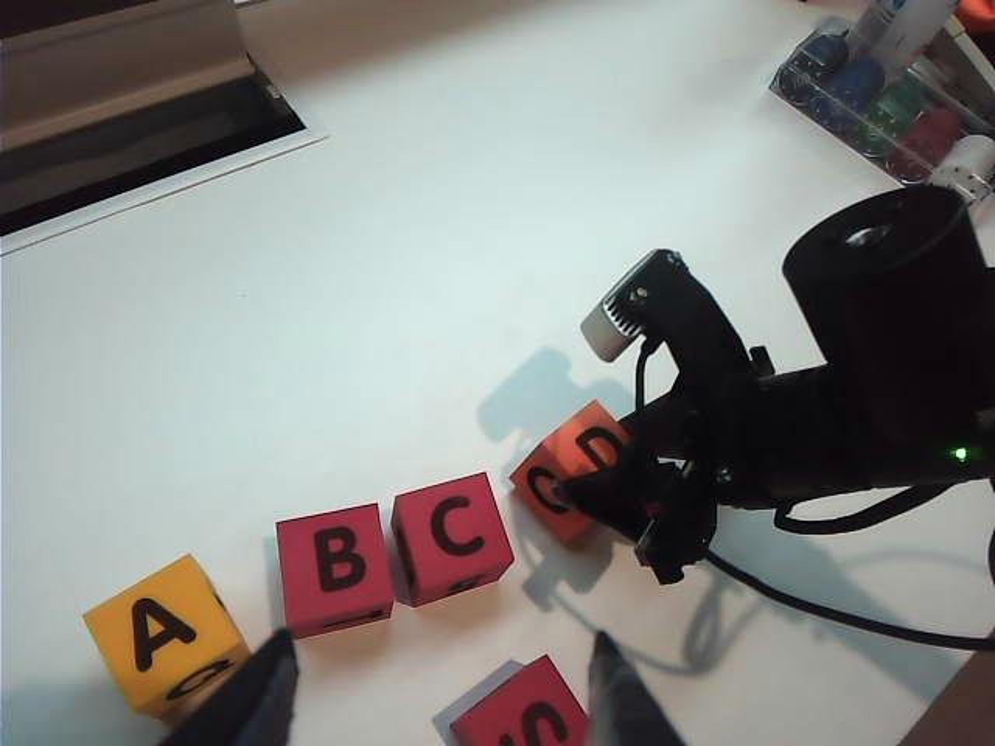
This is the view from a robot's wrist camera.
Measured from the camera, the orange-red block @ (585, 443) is 39.2 centimeters away.
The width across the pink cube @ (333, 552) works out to 4.9 centimeters.
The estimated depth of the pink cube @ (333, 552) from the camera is 34.9 centimeters.
